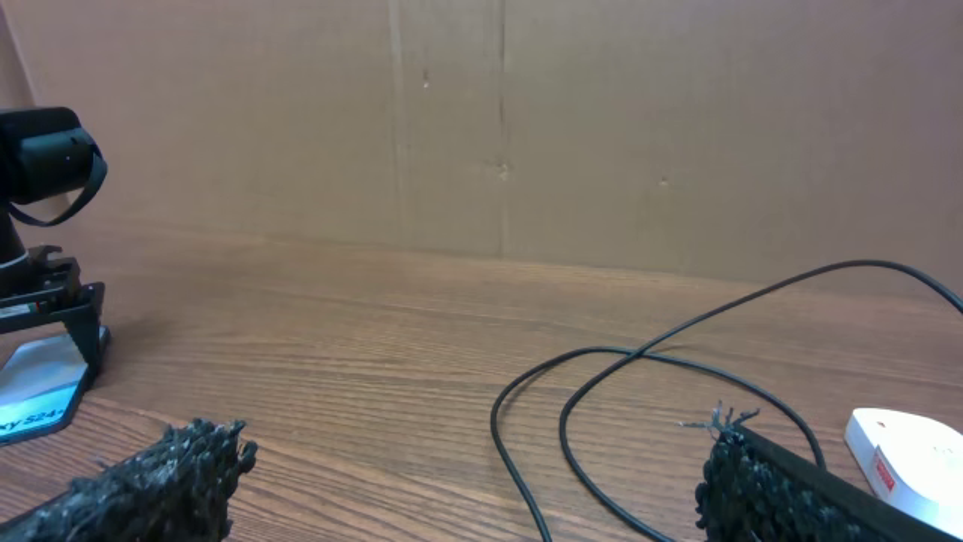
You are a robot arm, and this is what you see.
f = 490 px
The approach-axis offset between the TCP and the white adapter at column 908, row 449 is 158 mm.
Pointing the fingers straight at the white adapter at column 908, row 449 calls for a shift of 267 mm to the right and 156 mm down.
